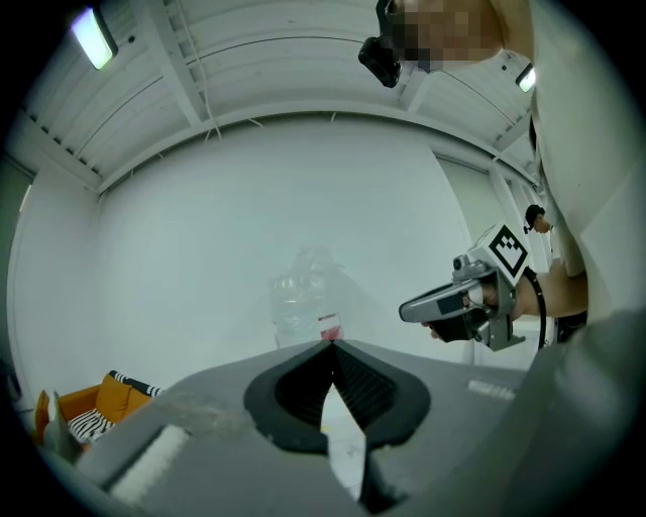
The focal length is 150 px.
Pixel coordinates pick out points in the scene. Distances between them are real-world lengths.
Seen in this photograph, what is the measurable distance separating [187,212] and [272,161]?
0.682 m

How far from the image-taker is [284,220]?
82.8 cm

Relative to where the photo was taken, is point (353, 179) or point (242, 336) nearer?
point (242, 336)

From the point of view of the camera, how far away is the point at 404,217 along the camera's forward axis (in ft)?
2.943

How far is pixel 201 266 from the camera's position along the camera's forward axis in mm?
739

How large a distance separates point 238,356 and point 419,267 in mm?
1138

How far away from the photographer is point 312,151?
0.951m

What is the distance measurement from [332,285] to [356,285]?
325mm

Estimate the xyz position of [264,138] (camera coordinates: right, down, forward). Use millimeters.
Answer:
(-480, -957, 957)

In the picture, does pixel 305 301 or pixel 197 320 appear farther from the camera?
pixel 197 320

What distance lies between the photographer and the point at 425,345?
740 millimetres

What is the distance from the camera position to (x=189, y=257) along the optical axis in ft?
2.425

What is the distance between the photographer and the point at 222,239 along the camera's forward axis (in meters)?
0.780

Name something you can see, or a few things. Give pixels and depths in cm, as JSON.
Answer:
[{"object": "bottle", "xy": [302, 309], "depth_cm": 42.7}]

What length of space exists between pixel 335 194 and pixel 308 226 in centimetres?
27.5

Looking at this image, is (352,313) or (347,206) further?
(347,206)

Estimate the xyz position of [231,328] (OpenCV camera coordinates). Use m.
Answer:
(-0.498, 0.357, 0.689)

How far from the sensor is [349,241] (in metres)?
0.832
